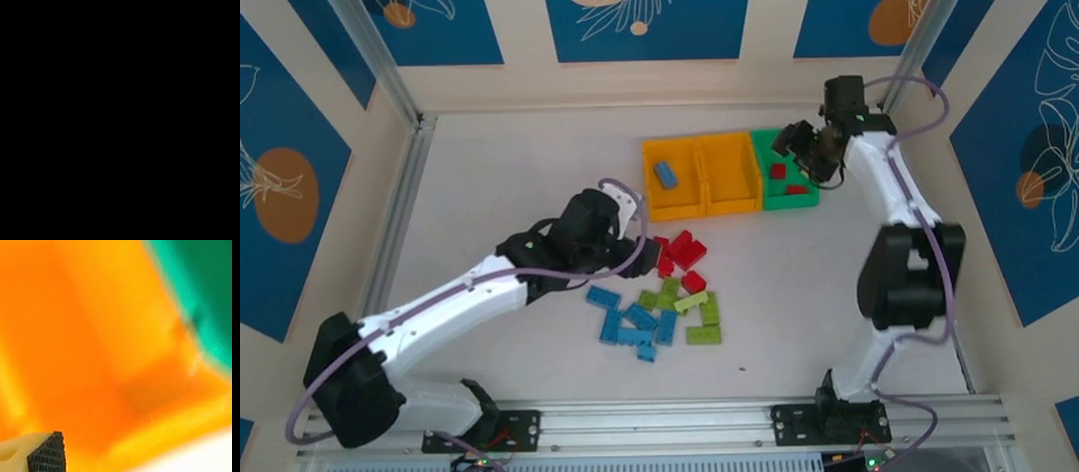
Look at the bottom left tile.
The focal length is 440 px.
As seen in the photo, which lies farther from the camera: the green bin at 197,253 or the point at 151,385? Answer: The more distant is the point at 151,385.
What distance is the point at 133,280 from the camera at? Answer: Roughly 28.6 cm from the viewpoint.
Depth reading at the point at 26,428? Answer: It's roughly 25.8 cm from the lens.
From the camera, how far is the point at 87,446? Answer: Looks like 27.0 cm.
